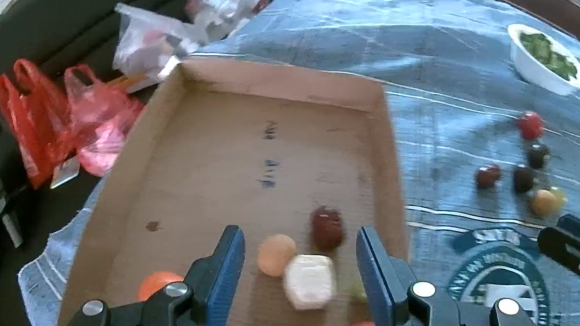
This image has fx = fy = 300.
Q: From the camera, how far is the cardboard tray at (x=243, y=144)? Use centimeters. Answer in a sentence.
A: The estimated depth of the cardboard tray at (x=243, y=144) from the camera is 25.3 centimeters.
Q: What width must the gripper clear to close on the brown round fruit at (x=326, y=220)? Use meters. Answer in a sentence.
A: A grasp on the brown round fruit at (x=326, y=220) requires a jaw opening of about 0.022 meters.
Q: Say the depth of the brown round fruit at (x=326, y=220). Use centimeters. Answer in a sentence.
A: Relative to the camera, the brown round fruit at (x=326, y=220) sits at a depth of 20.1 centimeters.
